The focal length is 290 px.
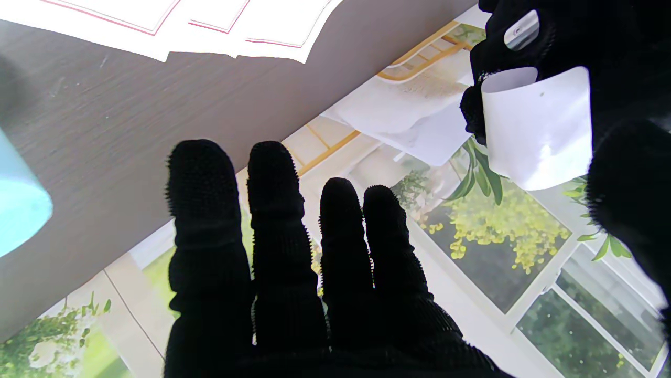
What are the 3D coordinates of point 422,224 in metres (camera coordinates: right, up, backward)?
(0.123, -0.060, -0.443)

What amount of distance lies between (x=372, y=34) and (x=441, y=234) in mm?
314

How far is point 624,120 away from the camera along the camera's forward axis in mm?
88

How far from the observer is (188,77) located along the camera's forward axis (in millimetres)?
236

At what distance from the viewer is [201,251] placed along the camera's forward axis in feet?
0.268

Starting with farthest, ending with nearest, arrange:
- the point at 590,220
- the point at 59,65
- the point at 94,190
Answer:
the point at 590,220, the point at 94,190, the point at 59,65

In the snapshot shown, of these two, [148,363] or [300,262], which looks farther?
[148,363]

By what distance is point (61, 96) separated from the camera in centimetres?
17.5

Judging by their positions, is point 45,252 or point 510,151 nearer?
point 510,151

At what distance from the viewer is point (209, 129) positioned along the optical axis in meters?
0.320

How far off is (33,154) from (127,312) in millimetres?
299

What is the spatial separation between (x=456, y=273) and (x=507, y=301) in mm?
78

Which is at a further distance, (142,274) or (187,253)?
(142,274)

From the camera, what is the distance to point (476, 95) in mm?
115

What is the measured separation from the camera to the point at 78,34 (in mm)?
153

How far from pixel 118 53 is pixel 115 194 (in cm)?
17.1

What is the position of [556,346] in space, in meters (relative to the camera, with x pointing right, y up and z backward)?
(0.294, -0.220, -0.388)

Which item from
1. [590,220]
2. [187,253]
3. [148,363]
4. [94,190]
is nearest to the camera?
[187,253]

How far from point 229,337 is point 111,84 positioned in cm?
20.4

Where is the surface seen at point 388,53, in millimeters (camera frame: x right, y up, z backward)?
(85, 241, -522)

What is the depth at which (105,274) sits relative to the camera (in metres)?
0.407

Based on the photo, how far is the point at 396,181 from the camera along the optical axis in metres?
0.463

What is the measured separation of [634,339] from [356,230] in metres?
0.520
